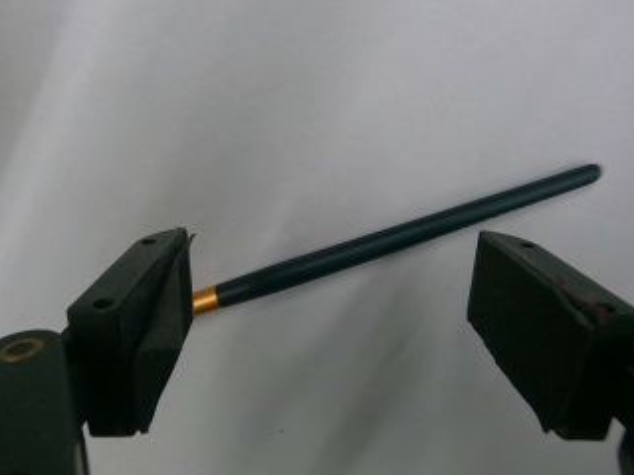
Measured from the camera, the closer of pixel column 631, row 454 and pixel column 387, row 123 is pixel column 631, row 454.
Between pixel column 165, row 367 and pixel column 571, row 40, the one closer to the camera is pixel column 165, row 367.
As the crow flies, pixel column 422, row 236 to pixel column 179, row 444 is 10.6cm.
The camera depth at pixel column 422, row 236 is 12.0cm.
Going straight from pixel column 571, row 40 to pixel column 387, row 123 covers 5.0cm.
